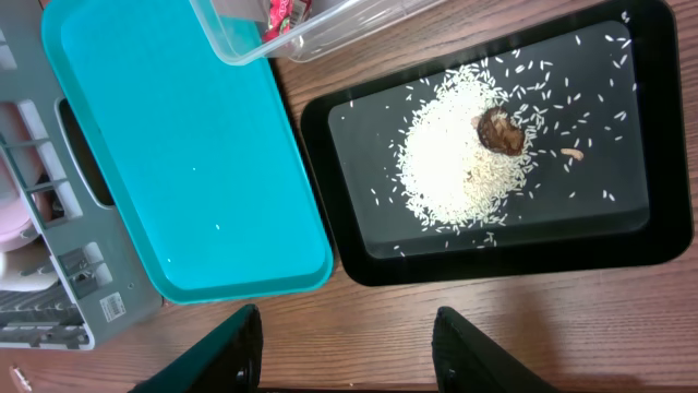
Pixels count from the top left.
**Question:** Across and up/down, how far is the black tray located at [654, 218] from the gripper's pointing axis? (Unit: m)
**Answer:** Shift 0.242 metres to the right and 0.060 metres down.

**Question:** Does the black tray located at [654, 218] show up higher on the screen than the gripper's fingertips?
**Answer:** Yes.

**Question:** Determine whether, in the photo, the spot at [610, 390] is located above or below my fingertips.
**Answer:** The spot at [610, 390] appears below the fingertips in the photo.

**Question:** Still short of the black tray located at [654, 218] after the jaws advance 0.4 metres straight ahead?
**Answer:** No

